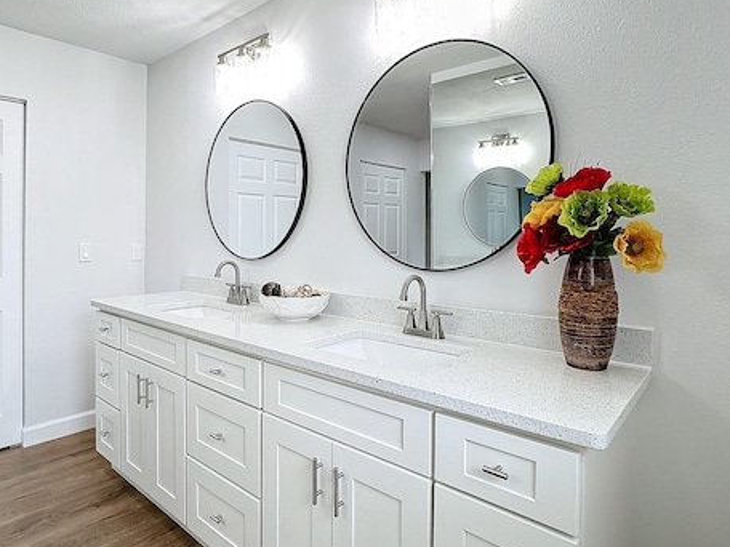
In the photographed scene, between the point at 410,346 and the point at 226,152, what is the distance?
1.58m

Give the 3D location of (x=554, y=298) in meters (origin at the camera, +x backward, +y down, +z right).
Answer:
(-1.56, 0.07, 0.58)

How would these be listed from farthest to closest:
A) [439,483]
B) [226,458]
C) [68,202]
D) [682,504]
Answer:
1. [68,202]
2. [226,458]
3. [682,504]
4. [439,483]

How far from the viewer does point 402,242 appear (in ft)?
6.20

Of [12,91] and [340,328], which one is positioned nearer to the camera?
[340,328]

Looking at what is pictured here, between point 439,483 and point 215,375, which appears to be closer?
point 439,483

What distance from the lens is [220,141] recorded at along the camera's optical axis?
2641 mm

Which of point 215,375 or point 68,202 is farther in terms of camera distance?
point 68,202

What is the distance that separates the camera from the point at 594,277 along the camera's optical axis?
4.32ft

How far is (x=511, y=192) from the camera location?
161 centimetres

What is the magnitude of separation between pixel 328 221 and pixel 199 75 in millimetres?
1399

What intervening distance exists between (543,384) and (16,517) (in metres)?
2.31

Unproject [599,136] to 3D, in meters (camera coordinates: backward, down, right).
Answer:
(-1.46, -0.41, 0.69)

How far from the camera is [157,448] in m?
2.07

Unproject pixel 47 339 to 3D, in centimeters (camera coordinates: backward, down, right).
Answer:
(-287, 40, -193)

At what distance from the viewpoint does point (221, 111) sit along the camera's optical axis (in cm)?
263

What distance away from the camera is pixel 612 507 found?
4.08 ft

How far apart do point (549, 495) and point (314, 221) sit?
150 cm

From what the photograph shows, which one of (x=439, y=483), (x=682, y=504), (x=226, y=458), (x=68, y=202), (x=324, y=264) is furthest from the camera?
(x=68, y=202)

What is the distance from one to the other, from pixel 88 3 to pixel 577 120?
2371 mm

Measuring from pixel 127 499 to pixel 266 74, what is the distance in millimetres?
2170

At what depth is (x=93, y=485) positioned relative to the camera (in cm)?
243

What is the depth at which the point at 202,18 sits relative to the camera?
8.20ft
